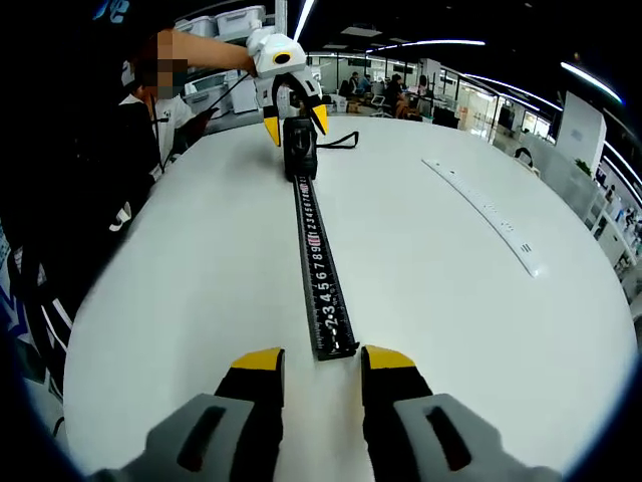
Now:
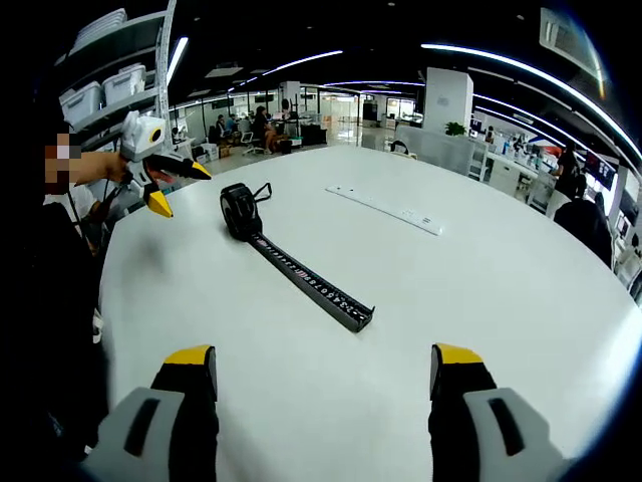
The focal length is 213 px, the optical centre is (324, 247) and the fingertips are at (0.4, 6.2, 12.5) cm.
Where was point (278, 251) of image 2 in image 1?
[313, 203]
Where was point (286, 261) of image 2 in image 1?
[310, 217]
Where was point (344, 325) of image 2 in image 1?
[313, 336]
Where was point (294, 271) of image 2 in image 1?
[308, 233]
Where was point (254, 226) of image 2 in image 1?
[306, 168]
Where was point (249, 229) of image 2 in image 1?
[300, 170]
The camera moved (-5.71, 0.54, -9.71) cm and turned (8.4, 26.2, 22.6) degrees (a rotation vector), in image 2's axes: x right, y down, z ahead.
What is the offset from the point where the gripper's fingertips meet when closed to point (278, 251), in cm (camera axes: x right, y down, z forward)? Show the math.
Match in image 1: (313, 203)
Lens distortion: small
Corrected for the turn = (313, 203) rotated by (-8.4, -26.2, -22.6) degrees = (196, 260)
Disparity in x = 196 - 278 = -82 px
Pixels from centre = 196 - 324 = -128 px
Depth = (focal length * move right - pixels from centre * move ahead) / disparity = (213 * (-5.71) - (-128) * (-9.71)) / (-82) = (-1216.23 - 1242.88) / (-82) = -2459.11 / (-82) = 30.0 cm
Right of the camera = (x - centre x) * depth / focal length = (278 - 324) * 30.0 / 213 = -6.5 cm
Down from the camera = (y - centre y) * depth / focal length = (251 - 247) * 30.0 / 213 = 0.6 cm
Offset = (right, down, depth) - fingertips = (-6.5, 0.6, 30.0) - (0.4, 6.2, 12.5) = (-6.9, -5.6, 17.5) cm
Would closing now pinch that exact spot? no
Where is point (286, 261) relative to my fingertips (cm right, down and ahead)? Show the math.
Match in image 1: (310, 217)
Lens distortion: small
Corrected for the turn = (310, 217) rotated by (-8.4, -26.2, -22.6) degrees = (198, 276)
Disparity in x = 198 - 286 = -88 px
Pixels from centre = 198 - 324 = -126 px
Depth = (focal length * move right - pixels from centre * move ahead) / disparity = (213 * (-5.71) - (-126) * (-9.71)) / (-88) = (-1216.23 - 1223.46) / (-88) = -2439.69 / (-88) = 27.7 cm
Right of the camera = (x - centre x) * depth / focal length = (286 - 324) * 27.7 / 213 = -4.9 cm
Down from the camera = (y - centre y) * depth / focal length = (261 - 247) * 27.7 / 213 = 1.8 cm
Offset = (right, down, depth) - fingertips = (-4.9, 1.8, 27.7) - (0.4, 6.2, 12.5) = (-5.3, -4.4, 15.2) cm
Would closing now pinch that exact spot? no
